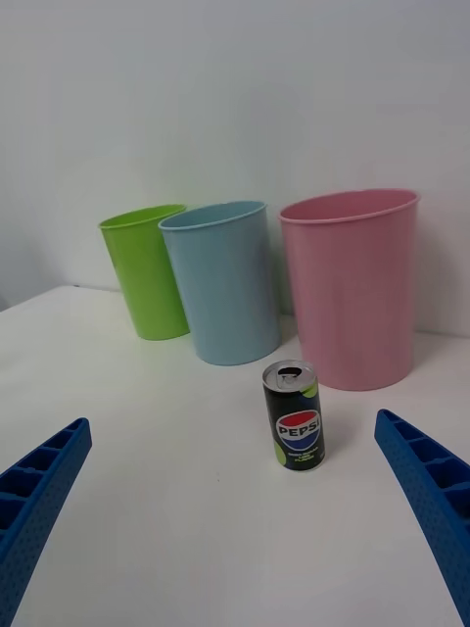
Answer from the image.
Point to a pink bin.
(353, 286)
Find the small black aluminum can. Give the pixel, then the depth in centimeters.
(293, 415), 35.7 cm
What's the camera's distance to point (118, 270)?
68.7 cm
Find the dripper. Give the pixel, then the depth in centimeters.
I can't spot any dripper.
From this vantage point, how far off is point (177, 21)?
59.5 cm
